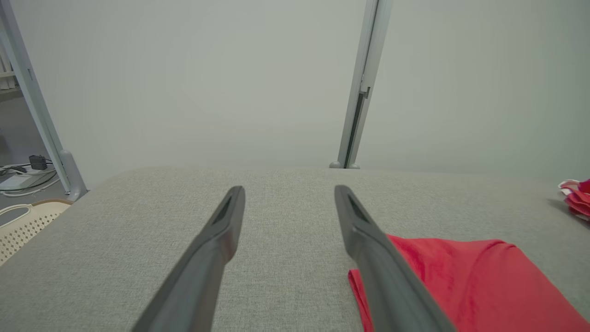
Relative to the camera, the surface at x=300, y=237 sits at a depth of 29.5cm.
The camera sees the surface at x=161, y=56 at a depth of 63.5cm.
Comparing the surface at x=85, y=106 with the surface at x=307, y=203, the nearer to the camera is the surface at x=307, y=203.
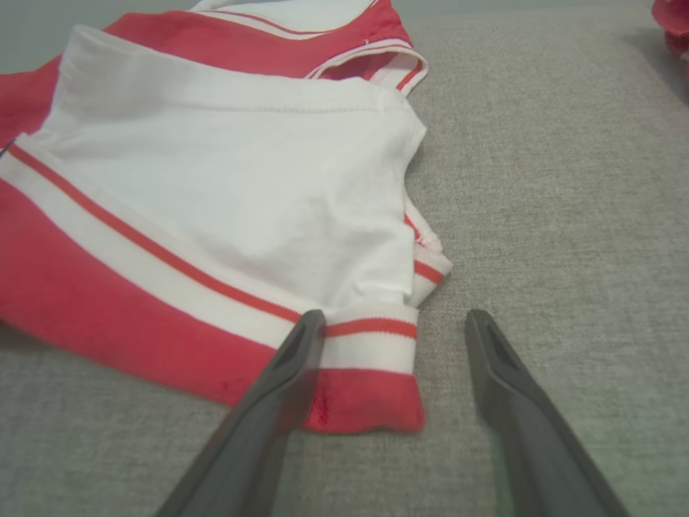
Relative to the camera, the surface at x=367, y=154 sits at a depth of 12.3cm.
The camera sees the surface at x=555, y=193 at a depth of 11.7cm.
